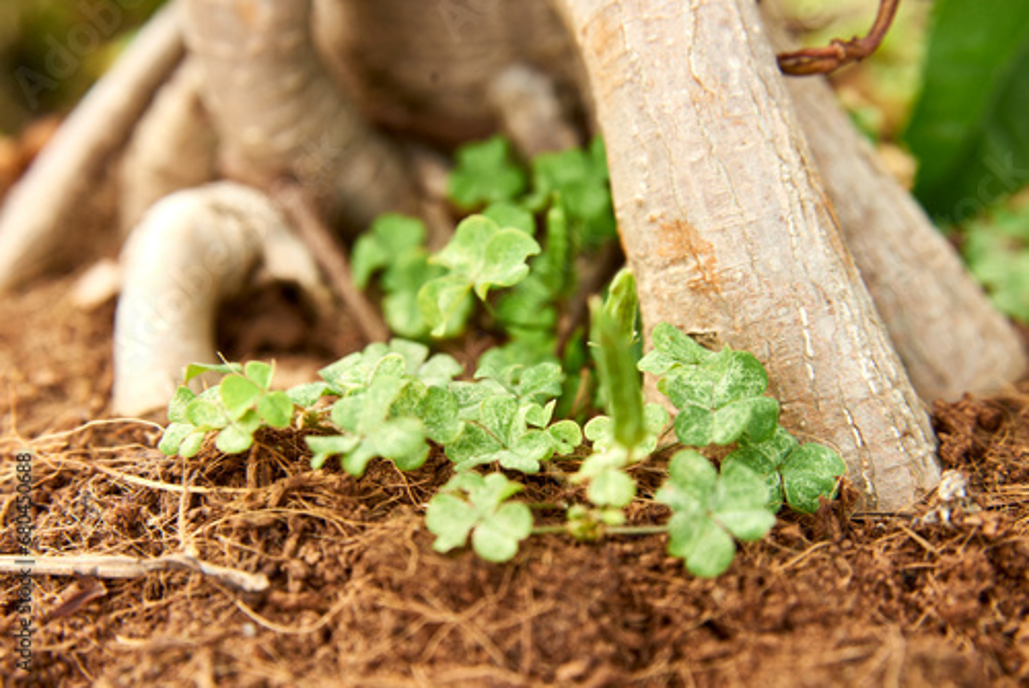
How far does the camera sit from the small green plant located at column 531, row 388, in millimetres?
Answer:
Approximately 169 millimetres.
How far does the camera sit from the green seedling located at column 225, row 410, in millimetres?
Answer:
Approximately 156 millimetres.
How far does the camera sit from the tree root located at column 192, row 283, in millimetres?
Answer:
Approximately 218 millimetres.
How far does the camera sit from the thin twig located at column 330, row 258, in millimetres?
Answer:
Approximately 236 millimetres.
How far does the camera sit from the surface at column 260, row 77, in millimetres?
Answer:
Approximately 235 millimetres.
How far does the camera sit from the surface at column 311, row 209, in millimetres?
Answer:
Approximately 245 millimetres.
